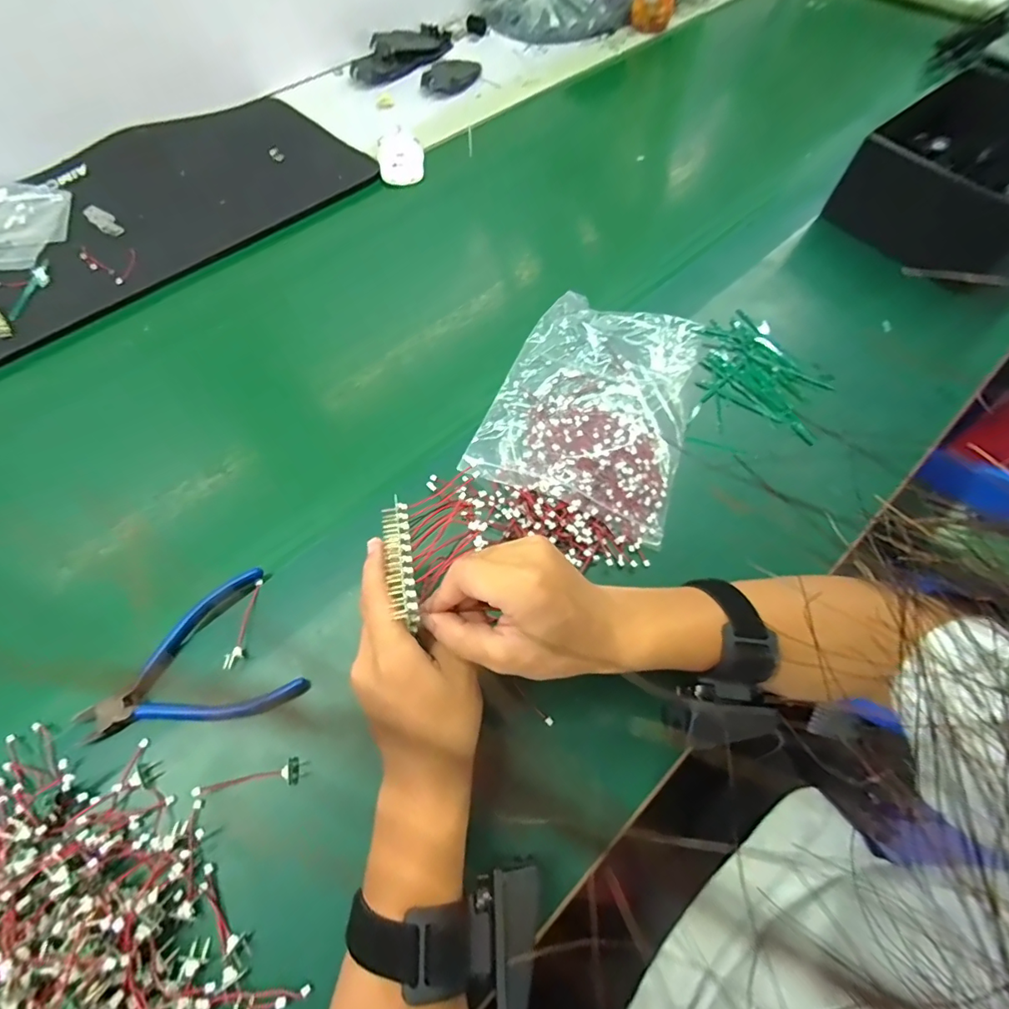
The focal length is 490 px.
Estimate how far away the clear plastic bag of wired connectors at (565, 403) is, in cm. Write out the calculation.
Edge pixels: (698, 323), (612, 529)
Real size parallel to the image plane ≈ 20.2 cm
Apparent size = √((698 - 612)² + (529 - 323)²) = 223 px
Depth = focal length · real size / apparent size = 490 · 20.2 / 223 = 44.4 cm
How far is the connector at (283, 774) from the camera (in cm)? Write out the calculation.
Edge pixels: (193, 798), (308, 762)
Real size parallel to the image plane ≈ 7.8 cm
Apparent size = √((308 - 193)² + (798 - 762)²) = 121 px
Depth = focal length · real size / apparent size = 490 · 7.8 / 121 = 31.6 cm
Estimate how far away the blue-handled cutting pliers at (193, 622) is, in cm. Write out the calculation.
Edge pixels: (85, 742), (262, 570)
Real size parallel to the image plane ≈ 17.2 cm
Apparent size = √((262 - 85)² + (742 - 570)²) = 247 px
Depth = focal length · real size / apparent size = 490 · 17.2 / 247 = 34.1 cm
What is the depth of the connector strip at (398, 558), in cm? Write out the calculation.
Edge pixels: (396, 497), (411, 632)
Real size parallel to the image plane ≈ 8.0 cm
Apparent size = √((411 - 396)² + (632 - 497)²) = 136 px
Depth = focal length · real size / apparent size = 490 · 8.0 / 136 = 28.8 cm
